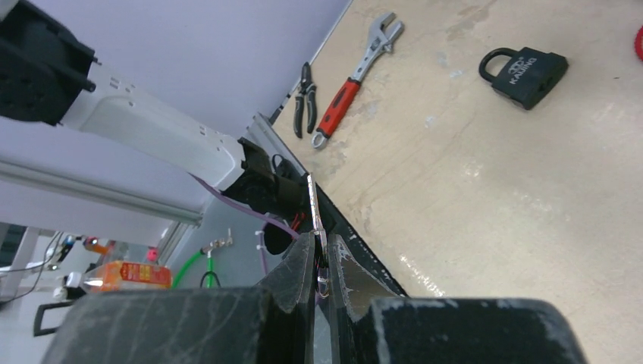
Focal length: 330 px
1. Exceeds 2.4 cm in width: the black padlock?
yes
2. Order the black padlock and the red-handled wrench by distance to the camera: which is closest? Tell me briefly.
The closer one is the black padlock.
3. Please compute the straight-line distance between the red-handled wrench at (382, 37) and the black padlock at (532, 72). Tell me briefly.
Estimated: 26.0 cm.
